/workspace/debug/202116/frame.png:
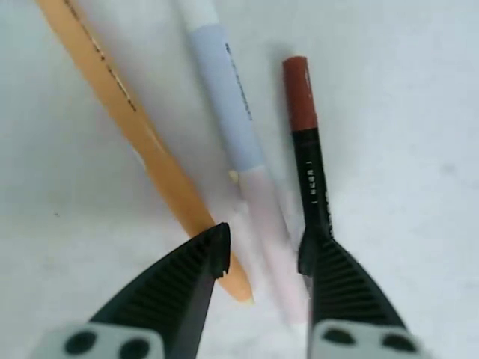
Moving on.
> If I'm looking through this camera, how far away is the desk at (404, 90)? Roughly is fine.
143 mm
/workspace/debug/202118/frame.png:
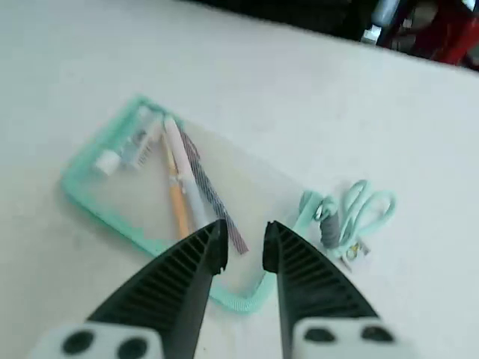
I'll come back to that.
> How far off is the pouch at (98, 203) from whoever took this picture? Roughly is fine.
324 mm
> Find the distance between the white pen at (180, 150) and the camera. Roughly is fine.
364 mm
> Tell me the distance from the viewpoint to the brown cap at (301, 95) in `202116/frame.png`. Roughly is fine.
123 mm
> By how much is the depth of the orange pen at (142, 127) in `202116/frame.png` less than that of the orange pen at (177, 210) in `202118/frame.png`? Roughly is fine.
213 mm
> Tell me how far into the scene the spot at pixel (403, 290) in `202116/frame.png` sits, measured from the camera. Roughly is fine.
163 mm
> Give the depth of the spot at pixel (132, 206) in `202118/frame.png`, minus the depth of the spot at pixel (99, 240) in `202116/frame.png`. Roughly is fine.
198 mm
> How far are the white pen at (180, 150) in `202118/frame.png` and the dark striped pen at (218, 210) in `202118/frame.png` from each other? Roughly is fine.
81 mm
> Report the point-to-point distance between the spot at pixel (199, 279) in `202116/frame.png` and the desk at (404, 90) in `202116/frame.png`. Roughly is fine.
113 mm
